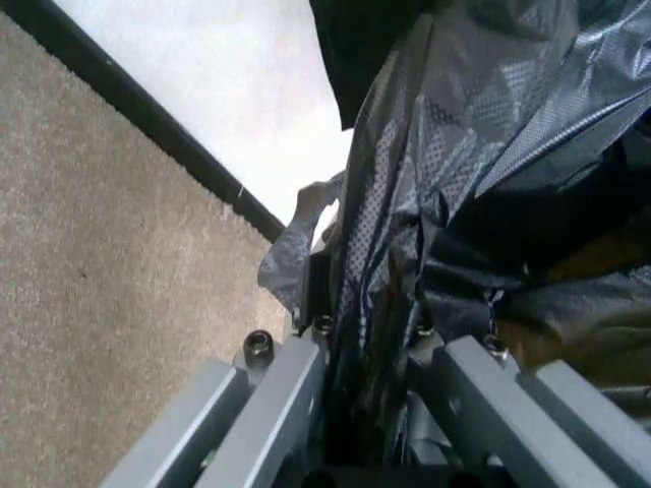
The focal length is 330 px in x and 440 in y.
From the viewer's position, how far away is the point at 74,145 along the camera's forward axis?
398 millimetres

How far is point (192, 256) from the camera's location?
53.0 centimetres

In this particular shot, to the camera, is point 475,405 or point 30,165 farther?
point 30,165

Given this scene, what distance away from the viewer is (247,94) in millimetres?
438

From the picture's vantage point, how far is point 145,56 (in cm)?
40.0

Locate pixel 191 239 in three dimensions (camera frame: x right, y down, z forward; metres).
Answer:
(-0.212, -0.010, 0.532)

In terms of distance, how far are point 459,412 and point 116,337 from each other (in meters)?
0.442

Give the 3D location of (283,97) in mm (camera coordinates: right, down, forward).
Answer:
(-53, -150, 439)

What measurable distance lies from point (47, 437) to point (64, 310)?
0.098m

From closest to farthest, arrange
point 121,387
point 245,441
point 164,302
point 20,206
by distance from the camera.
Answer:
point 245,441, point 20,206, point 121,387, point 164,302

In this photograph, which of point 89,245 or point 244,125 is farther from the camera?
point 244,125

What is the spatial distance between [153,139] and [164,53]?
126 millimetres

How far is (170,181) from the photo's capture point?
51.1 centimetres

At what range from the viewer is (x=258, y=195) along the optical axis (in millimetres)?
603

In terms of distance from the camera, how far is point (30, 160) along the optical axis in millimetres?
357

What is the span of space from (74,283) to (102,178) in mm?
107

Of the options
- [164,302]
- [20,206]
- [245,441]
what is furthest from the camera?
[164,302]

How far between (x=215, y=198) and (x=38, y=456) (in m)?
0.353

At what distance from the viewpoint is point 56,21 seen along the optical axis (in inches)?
14.44

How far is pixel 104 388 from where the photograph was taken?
389 mm

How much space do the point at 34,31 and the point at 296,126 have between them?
0.312m

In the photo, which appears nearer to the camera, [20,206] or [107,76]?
[20,206]

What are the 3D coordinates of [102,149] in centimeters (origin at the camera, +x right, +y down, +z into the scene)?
(-28.8, -9.5, 42.6)
